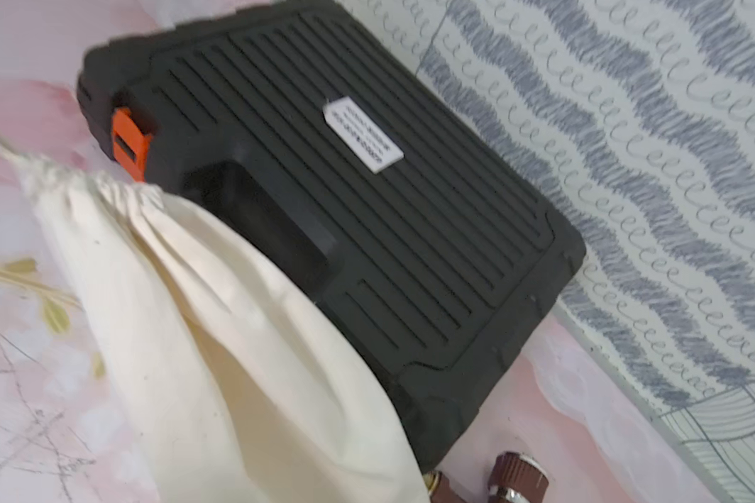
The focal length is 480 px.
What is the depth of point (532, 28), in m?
0.421
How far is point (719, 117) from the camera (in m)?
0.353
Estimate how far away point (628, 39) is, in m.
0.374
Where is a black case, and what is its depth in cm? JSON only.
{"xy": [429, 252], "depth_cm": 35.6}
